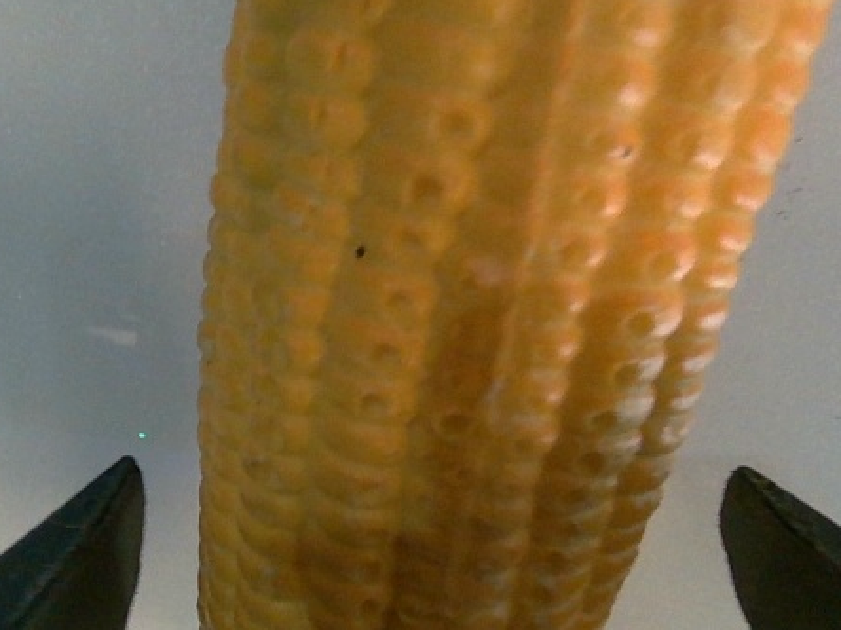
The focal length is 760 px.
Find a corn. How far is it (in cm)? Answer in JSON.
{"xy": [428, 333], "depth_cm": 5.9}
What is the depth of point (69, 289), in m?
0.111
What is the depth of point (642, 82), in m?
0.053
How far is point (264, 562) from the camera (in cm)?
7.0
